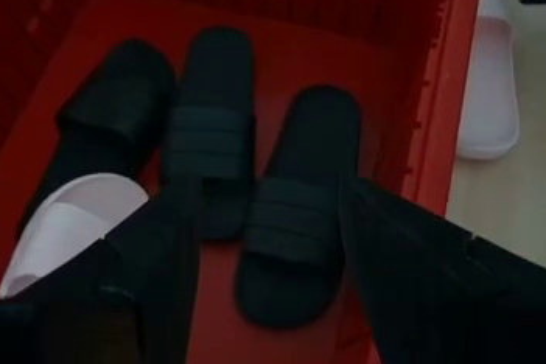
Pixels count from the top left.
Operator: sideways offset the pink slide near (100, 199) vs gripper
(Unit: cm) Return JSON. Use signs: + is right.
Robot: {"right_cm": -12.7}
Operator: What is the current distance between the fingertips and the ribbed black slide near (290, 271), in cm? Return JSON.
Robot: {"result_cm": 34.3}
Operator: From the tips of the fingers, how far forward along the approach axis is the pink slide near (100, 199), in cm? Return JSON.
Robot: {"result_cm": 30.9}
